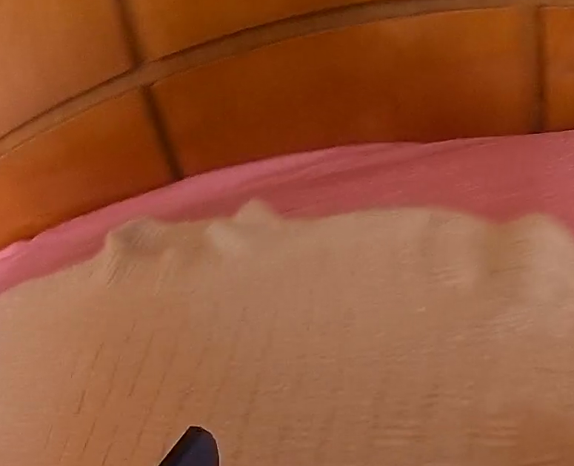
1. How much distance separates the camera from the point at x=558, y=432?
14.1 centimeters from the camera.
2. Depth estimate for the point at x=104, y=35, please.
About 41.3 centimeters.
3. Would you say the point at x=182, y=376 or the point at x=238, y=156 is farther from the camera?
That would be the point at x=238, y=156.
4. Any idea how far the point at x=182, y=376 is from the point at x=215, y=348?
Around 2.3 centimeters.
5. The point at x=328, y=161 nearer to the lens than the point at x=215, y=348?
No.
6. Say the depth of the point at x=75, y=48.
The point at x=75, y=48 sits about 42.0 centimeters away.
7. Estimate, in the real 3D scene, the distance from the point at x=104, y=35 to the point at x=238, y=156.
Around 20.1 centimeters.
8. The point at x=558, y=432 and the point at x=328, y=161: distance?
It's about 33.3 centimeters.
